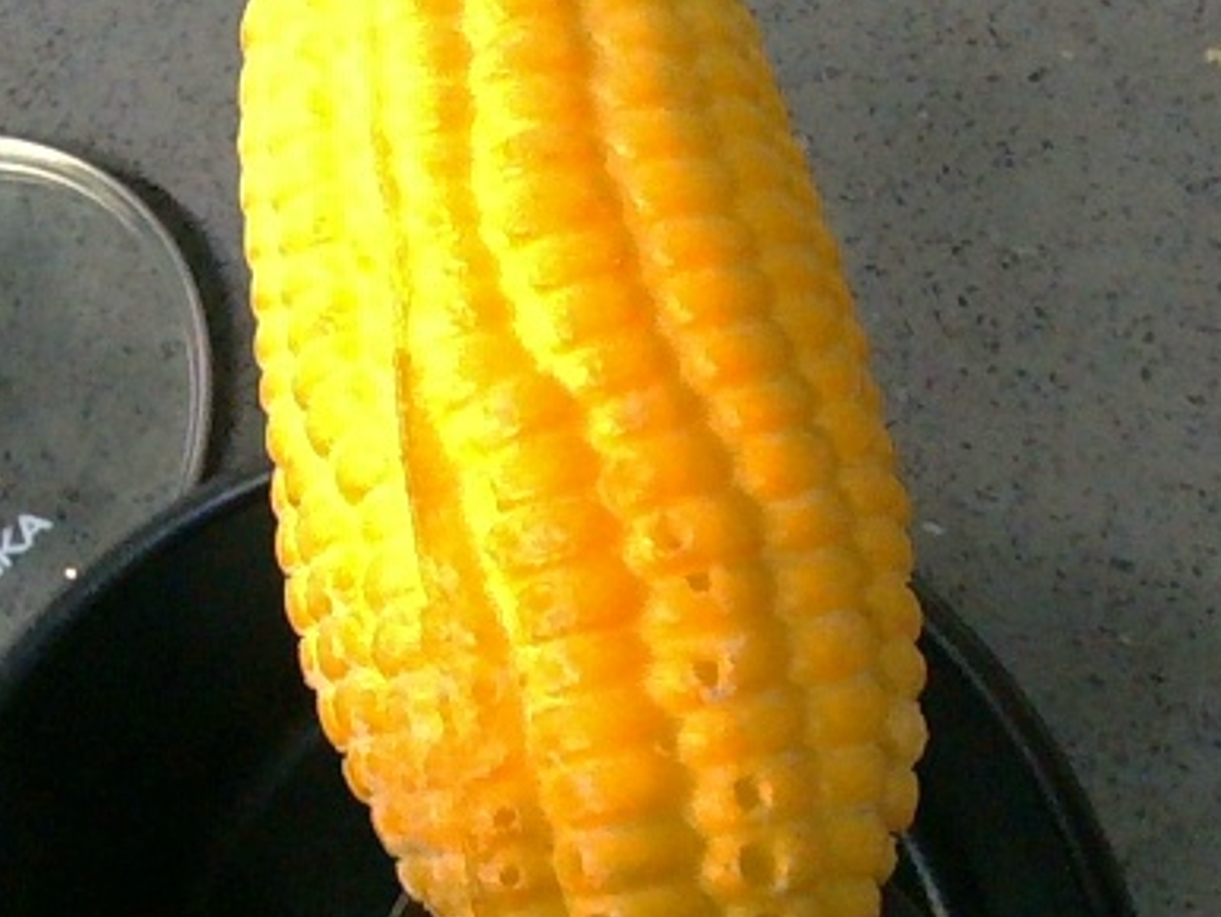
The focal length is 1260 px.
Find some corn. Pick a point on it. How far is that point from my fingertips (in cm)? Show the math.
Where the fingertips would meet: at (634, 835), depth: about 10.0 cm
Corn: at (593, 507), depth: about 7.4 cm
Forward = object depth - fingertip depth = 7.4 - 10.0 = -2.6 cm
Right of the fingertips: about -0.5 cm
Down from the fingertips: about -2.5 cm
Distance = sqrt(forward^2 + right^2 + down^2) = sqrt((-2.6)^2 + (-0.5)^2 + (-2.5)^2) = 3.6 cm
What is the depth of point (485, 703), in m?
0.073
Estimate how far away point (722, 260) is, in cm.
7.9
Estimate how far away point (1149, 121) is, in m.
0.258
